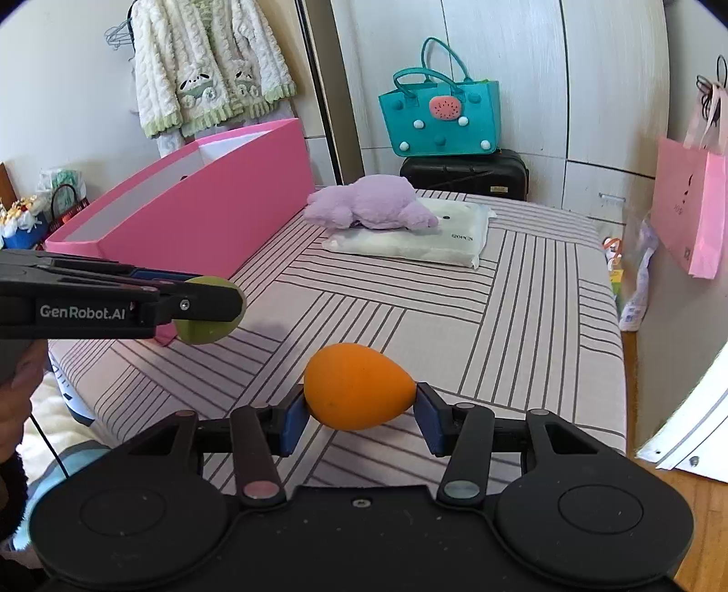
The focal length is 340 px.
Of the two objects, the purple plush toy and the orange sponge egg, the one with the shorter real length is the orange sponge egg.
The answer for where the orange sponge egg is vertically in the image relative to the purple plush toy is down.
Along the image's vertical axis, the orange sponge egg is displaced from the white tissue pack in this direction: down.
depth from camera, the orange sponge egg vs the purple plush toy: closer
